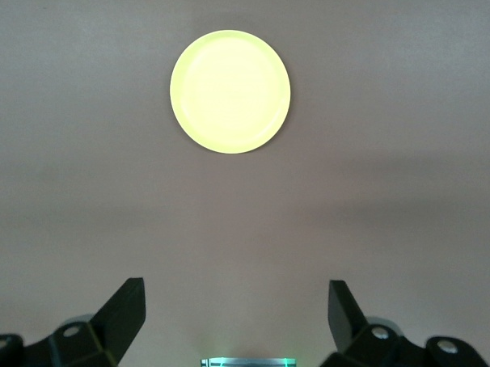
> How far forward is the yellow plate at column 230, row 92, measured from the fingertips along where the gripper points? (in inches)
13.8 inches ahead.
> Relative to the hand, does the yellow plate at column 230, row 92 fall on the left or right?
For the yellow plate at column 230, row 92, it's left.
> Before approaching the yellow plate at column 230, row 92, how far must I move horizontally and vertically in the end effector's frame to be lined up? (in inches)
The gripper should go 1.3 inches to the left and 5.9 inches up.
